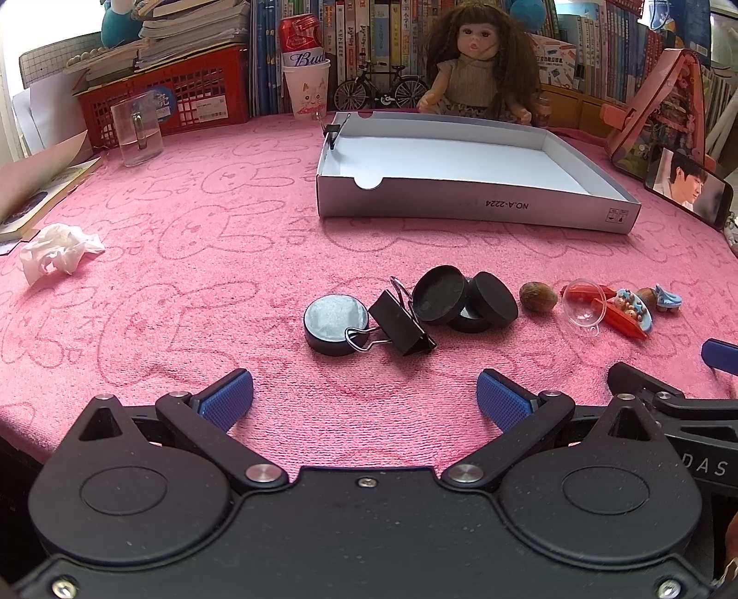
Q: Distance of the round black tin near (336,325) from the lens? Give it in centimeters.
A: approx. 16.9 centimeters
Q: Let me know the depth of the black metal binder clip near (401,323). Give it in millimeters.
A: approx. 164 millimeters
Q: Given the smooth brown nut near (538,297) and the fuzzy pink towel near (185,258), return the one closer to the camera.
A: the smooth brown nut
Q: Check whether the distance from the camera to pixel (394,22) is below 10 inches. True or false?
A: false
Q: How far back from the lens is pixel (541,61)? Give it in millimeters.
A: approx. 471 millimeters
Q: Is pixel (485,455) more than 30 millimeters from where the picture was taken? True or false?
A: true
